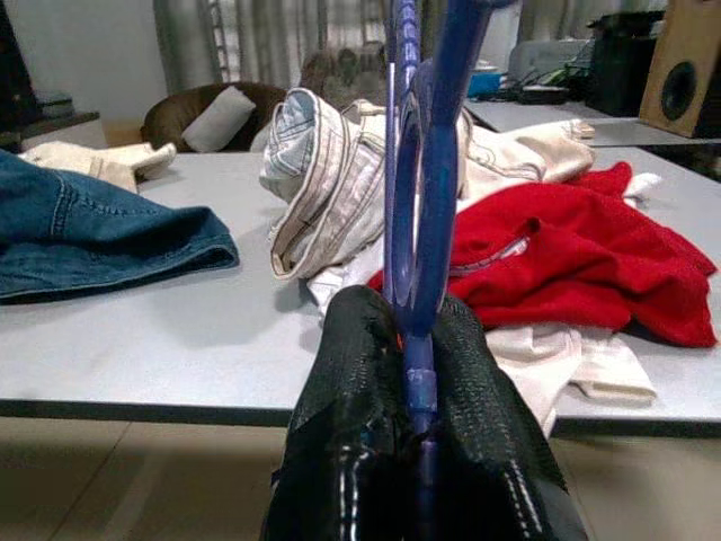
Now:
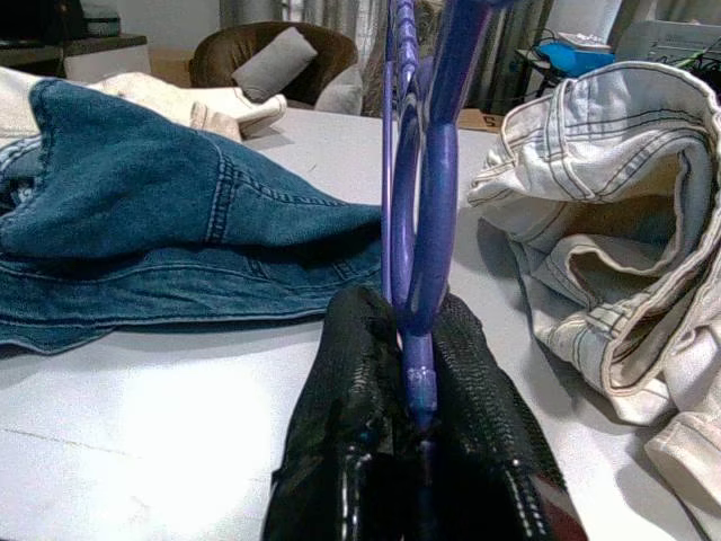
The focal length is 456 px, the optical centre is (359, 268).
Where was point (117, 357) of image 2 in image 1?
out of view
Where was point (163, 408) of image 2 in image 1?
[15, 341]
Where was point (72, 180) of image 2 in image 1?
out of view
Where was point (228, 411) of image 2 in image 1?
[58, 338]
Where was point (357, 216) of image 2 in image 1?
[168, 214]
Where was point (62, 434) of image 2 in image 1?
out of view
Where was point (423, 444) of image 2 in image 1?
on the gripper
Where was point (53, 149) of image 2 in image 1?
out of view
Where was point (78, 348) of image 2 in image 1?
out of view
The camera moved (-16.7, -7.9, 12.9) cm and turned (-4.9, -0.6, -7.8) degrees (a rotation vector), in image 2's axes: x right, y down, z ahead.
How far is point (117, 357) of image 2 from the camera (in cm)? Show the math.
In image 1: out of view, so can't triangulate
Estimated depth: about 24.7 cm
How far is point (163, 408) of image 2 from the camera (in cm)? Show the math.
In image 1: (15, 341)
Lens distortion: small
Without the rotation = (15, 341) rotated by (4.9, 0.6, 7.8) degrees = (20, 255)
Shift in y = 255 - 408 = -153 px
Pixels from centre = 255 - 268 = -13 px
Depth = (focal length * move down - pixels from centre * move ahead) / shift = (456 * (-7.9) - (-13) * 12.9) / (-153) = (-3602.4 - (-167.7)) / (-153) = -3434.7 / (-153) = 22.4 cm
